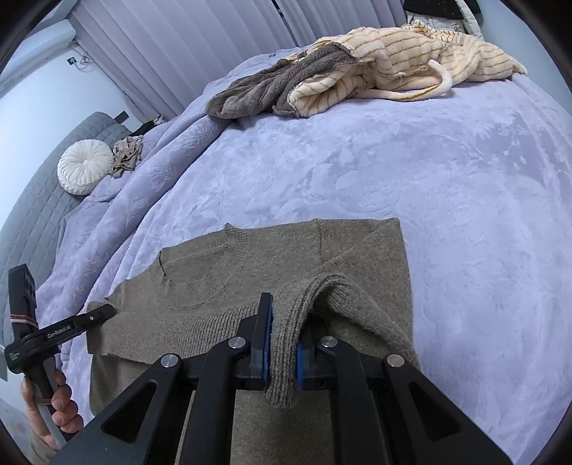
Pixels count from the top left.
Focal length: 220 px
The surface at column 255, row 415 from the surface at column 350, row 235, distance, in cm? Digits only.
16.2
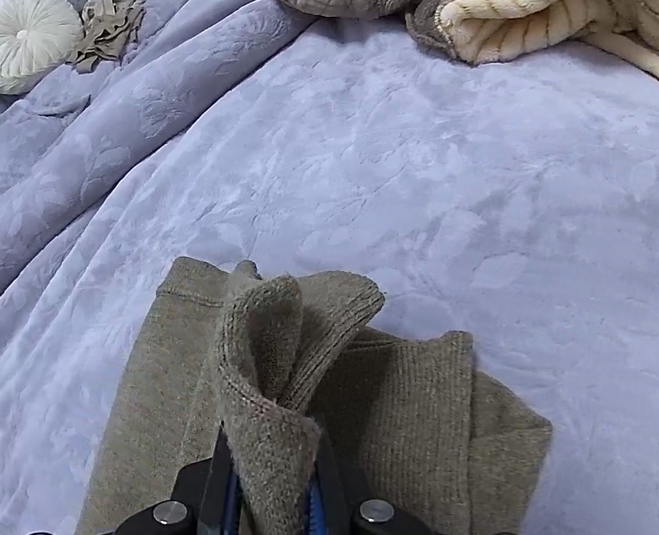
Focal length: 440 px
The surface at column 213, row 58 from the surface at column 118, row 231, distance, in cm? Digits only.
22.4
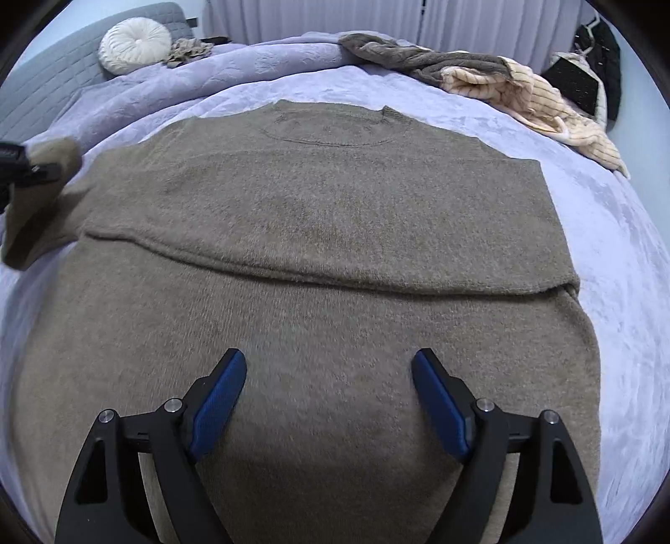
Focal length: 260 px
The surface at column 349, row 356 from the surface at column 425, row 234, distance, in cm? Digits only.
8.4
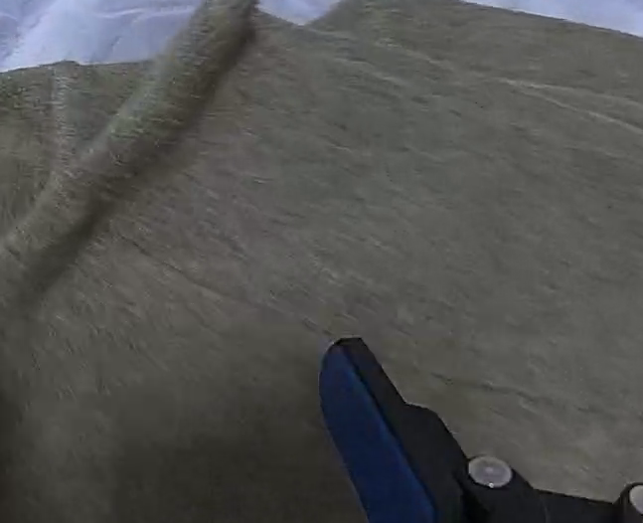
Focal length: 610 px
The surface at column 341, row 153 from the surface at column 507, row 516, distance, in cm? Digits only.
11.1
